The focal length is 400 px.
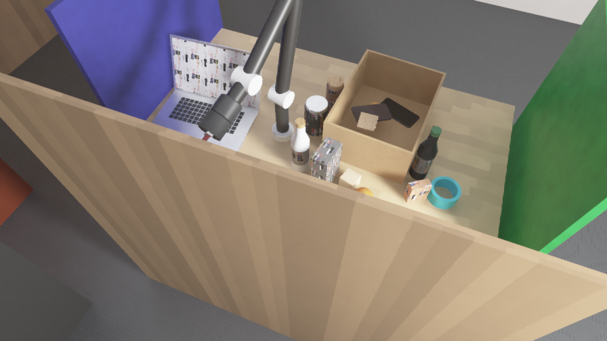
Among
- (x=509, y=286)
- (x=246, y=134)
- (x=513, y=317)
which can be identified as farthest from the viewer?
(x=246, y=134)

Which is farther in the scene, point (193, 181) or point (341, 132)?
point (341, 132)

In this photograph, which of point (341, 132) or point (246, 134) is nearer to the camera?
point (341, 132)

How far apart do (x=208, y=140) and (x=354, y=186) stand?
54.8 centimetres

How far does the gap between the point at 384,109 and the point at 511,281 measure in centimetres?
87.2

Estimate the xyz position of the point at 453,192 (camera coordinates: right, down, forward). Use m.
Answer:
(0.497, 0.073, 1.320)

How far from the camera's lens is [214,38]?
1.779 m

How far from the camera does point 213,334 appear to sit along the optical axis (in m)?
1.804

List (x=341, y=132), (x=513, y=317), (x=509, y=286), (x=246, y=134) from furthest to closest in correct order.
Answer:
(x=246, y=134)
(x=341, y=132)
(x=513, y=317)
(x=509, y=286)

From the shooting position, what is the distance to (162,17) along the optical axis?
1.407 metres

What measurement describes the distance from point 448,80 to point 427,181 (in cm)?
172.7

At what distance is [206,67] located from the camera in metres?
1.481

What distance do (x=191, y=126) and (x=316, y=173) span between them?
1.724 feet

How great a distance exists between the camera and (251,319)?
1.796 m

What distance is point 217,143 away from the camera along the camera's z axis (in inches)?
56.33

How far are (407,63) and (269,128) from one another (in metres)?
0.557

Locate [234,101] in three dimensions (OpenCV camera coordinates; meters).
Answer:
(-0.186, -0.184, 1.066)

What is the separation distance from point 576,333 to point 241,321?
1534 millimetres

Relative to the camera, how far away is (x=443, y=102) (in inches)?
61.73

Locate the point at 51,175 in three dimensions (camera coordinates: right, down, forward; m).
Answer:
(-1.444, 0.029, 2.280)

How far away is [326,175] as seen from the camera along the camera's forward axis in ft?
4.121

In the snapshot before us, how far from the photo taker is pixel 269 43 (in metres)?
1.069
